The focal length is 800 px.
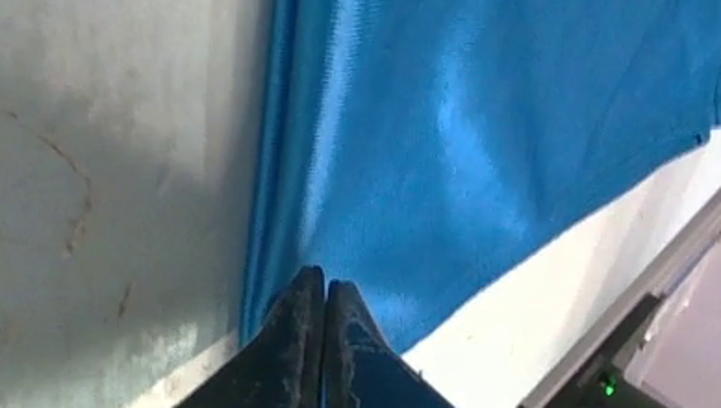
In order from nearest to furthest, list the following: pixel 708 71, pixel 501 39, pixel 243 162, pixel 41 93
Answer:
pixel 41 93 < pixel 243 162 < pixel 501 39 < pixel 708 71

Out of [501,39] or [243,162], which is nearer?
[243,162]

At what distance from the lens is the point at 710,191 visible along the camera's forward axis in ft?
1.831

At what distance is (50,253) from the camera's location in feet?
0.322

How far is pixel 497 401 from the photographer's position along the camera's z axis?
34.9 cm

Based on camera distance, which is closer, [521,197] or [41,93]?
[41,93]

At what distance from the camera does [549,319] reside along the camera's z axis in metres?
0.350

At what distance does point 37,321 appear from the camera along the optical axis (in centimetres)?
10.2

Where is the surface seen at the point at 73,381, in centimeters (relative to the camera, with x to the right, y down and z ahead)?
(-4.2, 2.6, 11.4)

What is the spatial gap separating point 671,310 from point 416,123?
1.883ft

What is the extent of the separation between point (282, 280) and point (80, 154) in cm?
5.6

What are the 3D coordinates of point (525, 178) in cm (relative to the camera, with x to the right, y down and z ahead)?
(4.3, -0.7, 21.3)

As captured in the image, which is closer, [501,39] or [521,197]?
[501,39]

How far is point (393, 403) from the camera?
8.6 cm

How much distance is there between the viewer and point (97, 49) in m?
0.088

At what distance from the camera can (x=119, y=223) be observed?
10.5 centimetres

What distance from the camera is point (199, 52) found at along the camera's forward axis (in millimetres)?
101

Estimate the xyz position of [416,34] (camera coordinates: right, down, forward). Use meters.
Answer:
(0.010, -0.030, 0.140)

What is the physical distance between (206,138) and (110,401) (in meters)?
0.046

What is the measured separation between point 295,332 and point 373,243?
5.7 cm

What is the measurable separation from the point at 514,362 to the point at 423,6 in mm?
231

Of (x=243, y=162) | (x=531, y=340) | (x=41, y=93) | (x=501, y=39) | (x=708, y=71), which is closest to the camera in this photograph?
(x=41, y=93)

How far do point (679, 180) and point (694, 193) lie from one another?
0.068 m
